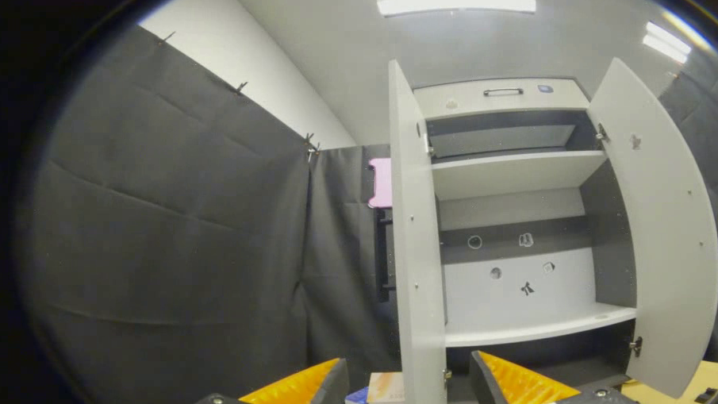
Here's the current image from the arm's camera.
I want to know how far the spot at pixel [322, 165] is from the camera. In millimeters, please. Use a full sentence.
The spot at pixel [322, 165] has a depth from the camera of 1429 mm.
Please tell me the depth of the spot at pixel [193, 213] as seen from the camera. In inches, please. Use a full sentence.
The spot at pixel [193, 213] is at a depth of 32.9 in.
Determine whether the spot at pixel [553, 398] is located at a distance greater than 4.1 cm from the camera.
yep
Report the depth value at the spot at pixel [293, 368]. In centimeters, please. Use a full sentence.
The z-distance from the camera to the spot at pixel [293, 368] is 90.9 cm.
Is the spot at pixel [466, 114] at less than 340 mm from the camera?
nope
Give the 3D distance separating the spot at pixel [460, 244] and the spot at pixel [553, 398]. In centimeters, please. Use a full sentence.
The direct distance between the spot at pixel [460, 244] and the spot at pixel [553, 398] works out to 73.3 cm.
